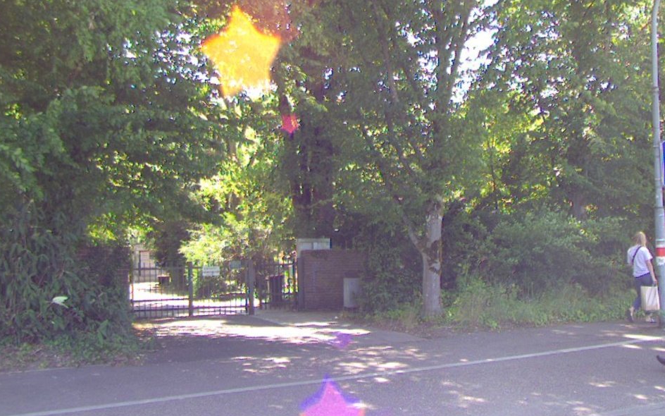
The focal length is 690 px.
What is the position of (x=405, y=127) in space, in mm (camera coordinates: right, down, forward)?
(1316, -1401, 12729)

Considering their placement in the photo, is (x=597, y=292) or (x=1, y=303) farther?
(x=597, y=292)

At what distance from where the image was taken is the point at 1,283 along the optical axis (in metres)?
8.78

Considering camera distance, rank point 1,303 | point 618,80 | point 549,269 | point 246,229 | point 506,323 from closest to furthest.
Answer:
point 1,303, point 506,323, point 549,269, point 618,80, point 246,229

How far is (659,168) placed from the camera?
1211 centimetres

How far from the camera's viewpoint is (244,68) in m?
10.4

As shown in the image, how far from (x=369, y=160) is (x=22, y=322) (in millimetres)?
6641

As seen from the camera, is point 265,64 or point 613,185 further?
point 613,185

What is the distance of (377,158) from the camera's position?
13335 mm

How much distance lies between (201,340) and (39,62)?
16.1 ft

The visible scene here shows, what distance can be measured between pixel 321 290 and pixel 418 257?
5.23 meters

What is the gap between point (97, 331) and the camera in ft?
31.6

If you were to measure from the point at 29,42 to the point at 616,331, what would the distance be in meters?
9.55

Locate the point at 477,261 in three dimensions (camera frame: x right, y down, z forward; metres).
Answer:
(3.09, 1.11, 14.94)

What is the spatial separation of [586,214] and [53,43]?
12599 millimetres

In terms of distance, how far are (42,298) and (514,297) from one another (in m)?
8.26

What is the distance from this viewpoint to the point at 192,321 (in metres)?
13.1

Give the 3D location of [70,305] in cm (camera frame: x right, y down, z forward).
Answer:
(-357, 128, 934)

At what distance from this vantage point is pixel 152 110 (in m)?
9.19

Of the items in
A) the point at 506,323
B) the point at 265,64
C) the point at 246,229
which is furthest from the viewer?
the point at 246,229

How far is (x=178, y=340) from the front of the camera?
1037 centimetres

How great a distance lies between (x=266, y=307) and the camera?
57.0 ft
